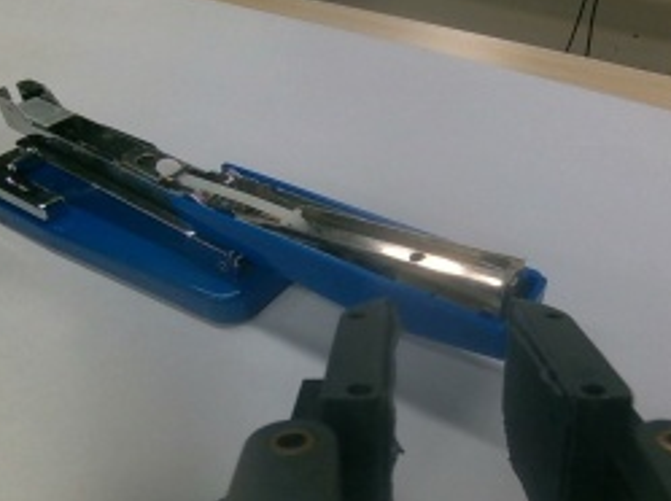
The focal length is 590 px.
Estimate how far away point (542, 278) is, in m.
0.146
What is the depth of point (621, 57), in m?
1.309
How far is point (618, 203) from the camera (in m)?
0.234
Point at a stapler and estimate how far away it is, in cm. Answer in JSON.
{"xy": [206, 238], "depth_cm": 18.3}
